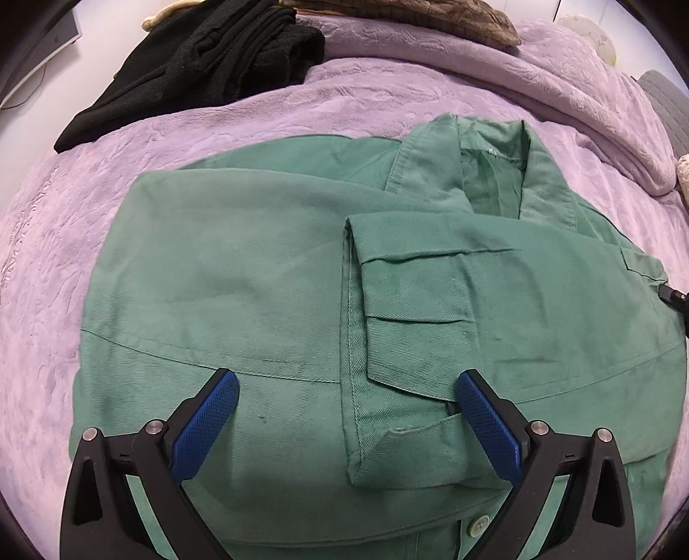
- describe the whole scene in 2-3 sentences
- A green button-up garment with a collar lies on a textured lilac blanket. Black fabric and a brown quilted item sit behind it near the top of the view. Two dark gripper fingers with blue pads reach in from the bottom.
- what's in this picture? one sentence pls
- A green collared garment lies on a pale purple blanket, with gripper fingers with blue pads in front of it.
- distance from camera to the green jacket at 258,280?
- About 13.0 cm
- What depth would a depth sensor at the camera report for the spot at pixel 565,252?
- About 14.2 cm
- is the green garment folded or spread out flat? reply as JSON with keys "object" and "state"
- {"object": "green garment", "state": "folded"}
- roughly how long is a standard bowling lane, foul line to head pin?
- It's 60 feet, or about 18.3 metres, from the foul line to the head pin.
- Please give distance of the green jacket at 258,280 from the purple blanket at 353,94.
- About 20.2 cm
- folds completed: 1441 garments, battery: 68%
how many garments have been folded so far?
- 1441 garments have been folded so far.
